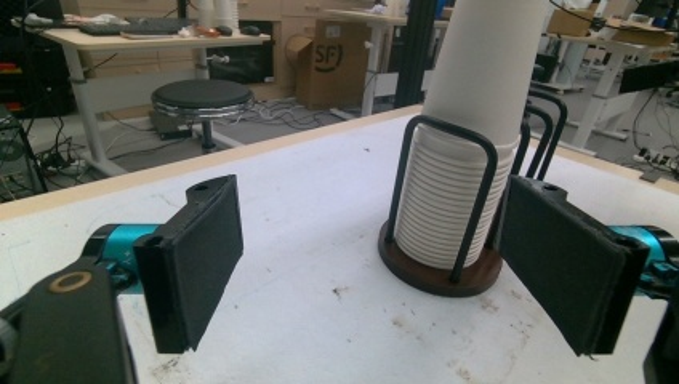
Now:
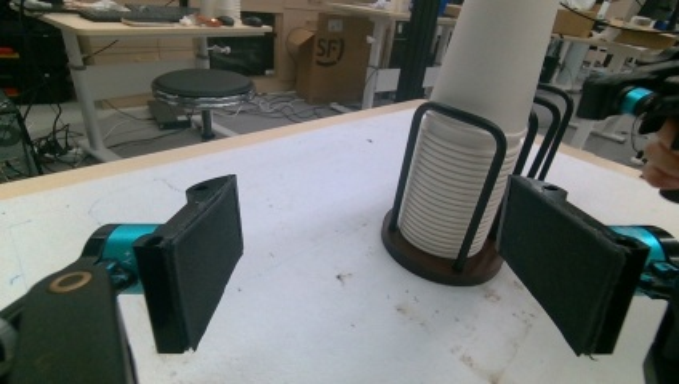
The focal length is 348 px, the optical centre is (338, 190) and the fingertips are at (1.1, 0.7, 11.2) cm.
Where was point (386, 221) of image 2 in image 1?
[383, 232]
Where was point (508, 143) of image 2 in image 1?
[499, 155]
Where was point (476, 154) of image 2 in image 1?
[468, 166]
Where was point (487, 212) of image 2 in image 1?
[481, 222]
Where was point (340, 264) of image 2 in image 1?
[336, 278]
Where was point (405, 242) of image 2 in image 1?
[402, 253]
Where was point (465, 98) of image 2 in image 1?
[455, 111]
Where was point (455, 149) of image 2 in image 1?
[447, 162]
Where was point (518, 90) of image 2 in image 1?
[507, 102]
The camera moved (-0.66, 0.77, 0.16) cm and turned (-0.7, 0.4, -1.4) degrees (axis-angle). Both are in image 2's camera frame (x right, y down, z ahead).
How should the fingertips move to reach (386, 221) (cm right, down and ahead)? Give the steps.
Match in image 1: (383, 232)
Lens distortion: small
Without the rotation = (383, 232) rotated by (0.7, -0.4, 1.4) degrees = (379, 229)
Parallax in y = 229 - 221 = 8 px, too small to triangulate
Depth by eye ≈ 31.1 cm
Right of the camera = (x - centre x) * depth / focal length = (386 - 338) * 31.1 / 348 = 4.3 cm
Down from the camera = (y - centre y) * depth / focal length = (221 - 190) * 31.1 / 348 = 2.8 cm
Offset = (right, down, depth) - fingertips = (4.3, 2.8, 31.1) - (1.1, 0.7, 11.2) = (3.2, 2.1, 19.9) cm
Between the fingers? no
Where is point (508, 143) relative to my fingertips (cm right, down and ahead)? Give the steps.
Match in image 1: (499, 155)
Lens distortion: small
Without the rotation = (499, 155) rotated by (0.7, -0.4, 1.4) degrees = (497, 155)
Parallax in y = 155 - 143 = 12 px
Pixels from centre = 155 - 190 = -35 px
Depth = (focal length * move down - pixels from centre * move ahead) / parallax = (348 * 0.77 - (-35) * 0.16) / 12 = (267.96 - (-5.6)) / 12 = 273.56 / 12 = 22.8 cm
Right of the camera = (x - centre x) * depth / focal length = (508 - 338) * 22.8 / 348 = 11.1 cm
Down from the camera = (y - centre y) * depth / focal length = (143 - 190) * 22.8 / 348 = -3.1 cm
Offset = (right, down, depth) - fingertips = (11.1, -3.1, 22.8) - (1.1, 0.7, 11.2) = (10.0, -3.8, 11.6) cm
Between the fingers? no
